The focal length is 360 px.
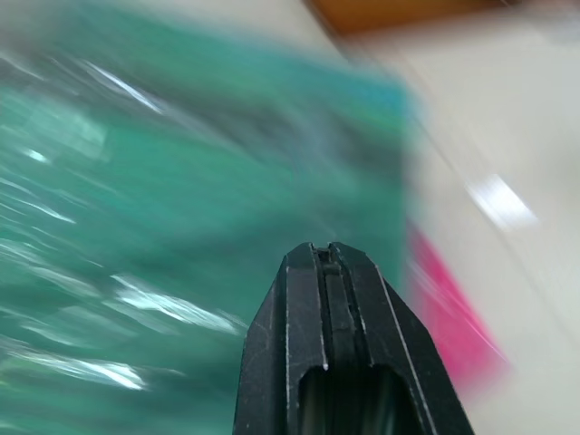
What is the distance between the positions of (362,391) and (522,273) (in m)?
0.187

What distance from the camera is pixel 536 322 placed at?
0.615 feet

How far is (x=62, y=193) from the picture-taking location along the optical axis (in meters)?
0.150

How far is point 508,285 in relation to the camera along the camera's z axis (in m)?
0.195

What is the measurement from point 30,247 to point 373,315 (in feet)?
0.440

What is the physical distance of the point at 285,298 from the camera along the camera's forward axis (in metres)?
0.067

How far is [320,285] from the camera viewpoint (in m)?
0.071

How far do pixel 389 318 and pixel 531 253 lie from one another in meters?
0.193

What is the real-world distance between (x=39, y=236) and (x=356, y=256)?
12.6 cm

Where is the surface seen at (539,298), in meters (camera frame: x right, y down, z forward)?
(0.142, 0.045, 0.195)

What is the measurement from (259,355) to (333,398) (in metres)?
0.015

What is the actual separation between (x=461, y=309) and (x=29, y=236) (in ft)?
0.652

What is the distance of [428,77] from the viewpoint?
26.2 centimetres

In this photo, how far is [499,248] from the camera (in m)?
0.206

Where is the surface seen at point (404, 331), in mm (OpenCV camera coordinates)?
(21, 20, 63)

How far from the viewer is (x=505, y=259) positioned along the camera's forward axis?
20.3 centimetres

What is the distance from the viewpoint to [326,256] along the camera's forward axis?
3.40 inches

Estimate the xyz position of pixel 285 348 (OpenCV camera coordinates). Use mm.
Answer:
(0, 22, 61)
